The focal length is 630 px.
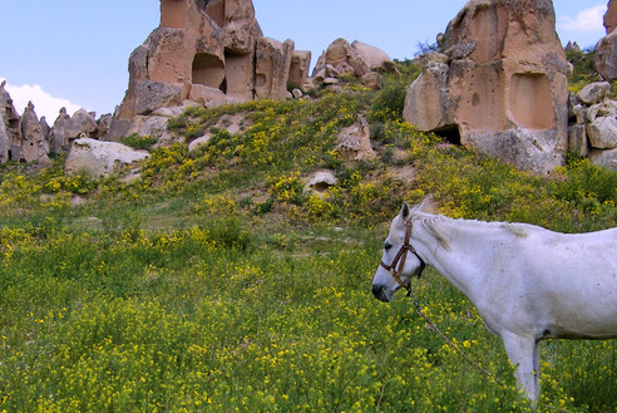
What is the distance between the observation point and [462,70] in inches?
798

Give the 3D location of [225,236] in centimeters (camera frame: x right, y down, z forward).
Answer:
(-179, 66, 1352)

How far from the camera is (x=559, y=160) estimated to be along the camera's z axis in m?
19.2

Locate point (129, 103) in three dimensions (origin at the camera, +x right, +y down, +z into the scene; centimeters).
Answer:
(-841, -478, 3011)

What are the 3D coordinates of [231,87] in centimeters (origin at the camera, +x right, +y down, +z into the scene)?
(-425, -646, 3531)

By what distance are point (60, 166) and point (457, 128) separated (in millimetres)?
15364

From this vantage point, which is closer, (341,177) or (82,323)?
(82,323)

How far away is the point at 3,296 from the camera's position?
9.64m

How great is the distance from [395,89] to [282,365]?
18.4 metres

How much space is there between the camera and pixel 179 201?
1943 cm

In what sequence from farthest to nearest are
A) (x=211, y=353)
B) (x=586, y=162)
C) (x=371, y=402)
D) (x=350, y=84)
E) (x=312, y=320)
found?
1. (x=350, y=84)
2. (x=586, y=162)
3. (x=312, y=320)
4. (x=211, y=353)
5. (x=371, y=402)

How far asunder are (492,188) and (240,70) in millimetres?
22314

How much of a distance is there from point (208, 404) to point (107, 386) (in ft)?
3.58

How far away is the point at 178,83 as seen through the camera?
102 ft

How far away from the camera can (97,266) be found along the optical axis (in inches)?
446

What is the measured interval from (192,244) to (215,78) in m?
22.8

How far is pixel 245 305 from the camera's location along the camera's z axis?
27.0 ft

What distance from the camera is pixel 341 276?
9861 millimetres

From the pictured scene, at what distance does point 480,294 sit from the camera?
206 inches

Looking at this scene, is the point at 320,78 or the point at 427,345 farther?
the point at 320,78

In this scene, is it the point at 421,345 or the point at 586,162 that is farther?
the point at 586,162

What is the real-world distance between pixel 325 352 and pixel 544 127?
16.4 m

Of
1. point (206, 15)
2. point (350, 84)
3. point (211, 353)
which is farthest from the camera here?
point (350, 84)
